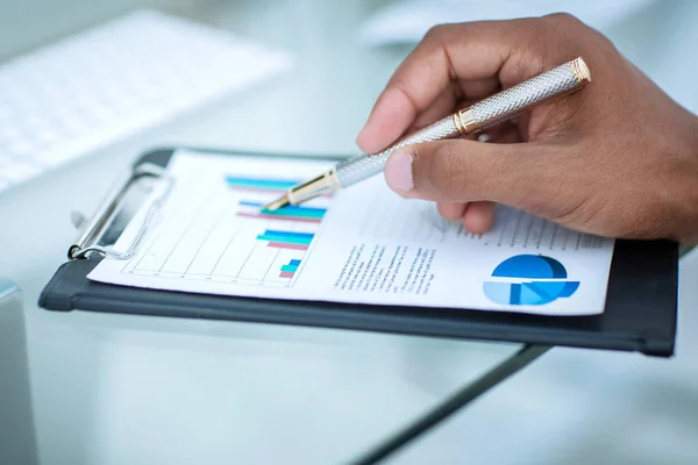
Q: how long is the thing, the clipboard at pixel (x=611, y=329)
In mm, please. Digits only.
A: 267
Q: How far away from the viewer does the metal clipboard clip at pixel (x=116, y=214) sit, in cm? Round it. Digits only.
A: 66
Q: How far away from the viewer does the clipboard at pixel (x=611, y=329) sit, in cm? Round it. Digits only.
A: 56
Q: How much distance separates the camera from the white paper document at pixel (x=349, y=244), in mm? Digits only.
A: 630
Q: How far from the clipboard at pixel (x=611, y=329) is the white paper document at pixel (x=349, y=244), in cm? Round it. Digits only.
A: 14
